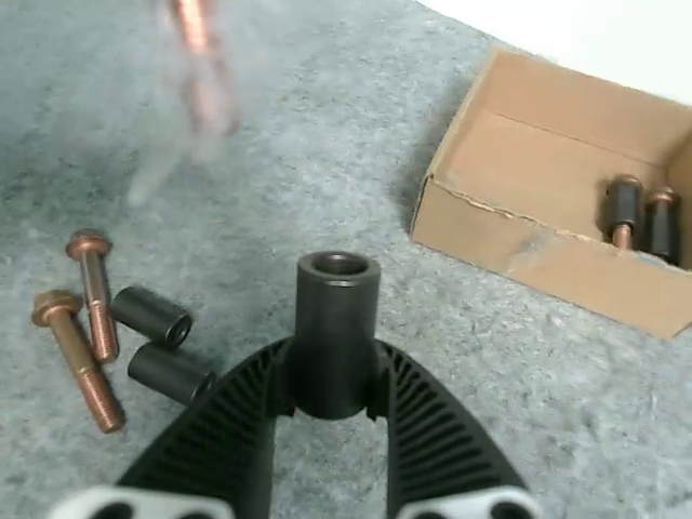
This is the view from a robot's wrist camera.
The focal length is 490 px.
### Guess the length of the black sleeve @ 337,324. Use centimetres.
4cm.

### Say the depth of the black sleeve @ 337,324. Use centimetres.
10cm.

